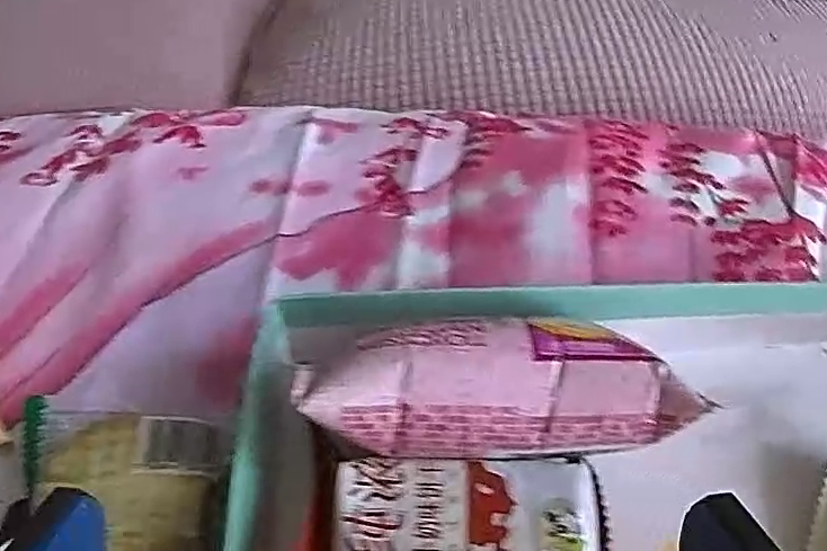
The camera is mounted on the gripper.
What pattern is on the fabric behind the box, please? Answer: Pink and red floral branches
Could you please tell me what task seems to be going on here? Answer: Sorting packaged items with a box
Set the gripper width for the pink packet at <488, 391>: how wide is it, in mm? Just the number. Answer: 35
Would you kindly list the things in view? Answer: There are several wrapped packets, an open box with a green rim, a patterned cloth, a textured pinkish surface behind it, and the dark tips of a gripper.
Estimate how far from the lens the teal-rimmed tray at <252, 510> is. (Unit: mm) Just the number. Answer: 165
